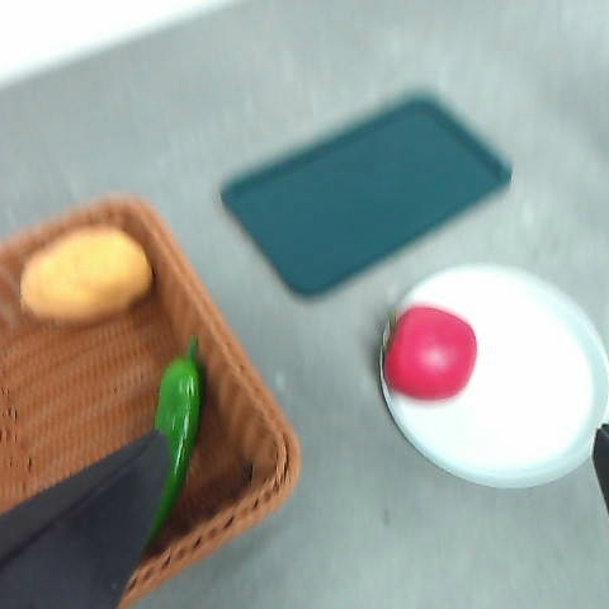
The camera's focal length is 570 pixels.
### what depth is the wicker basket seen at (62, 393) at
0.447 metres.

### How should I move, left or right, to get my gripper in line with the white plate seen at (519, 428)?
Right.

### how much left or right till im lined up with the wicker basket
Left: 0.248 metres.

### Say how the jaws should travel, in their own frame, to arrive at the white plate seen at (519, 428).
Right: 0.106 metres / down: 0.180 metres / forward: 0.289 metres.

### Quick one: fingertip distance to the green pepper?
0.327 metres.

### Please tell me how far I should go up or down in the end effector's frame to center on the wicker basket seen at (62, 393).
Down: 0.150 metres.

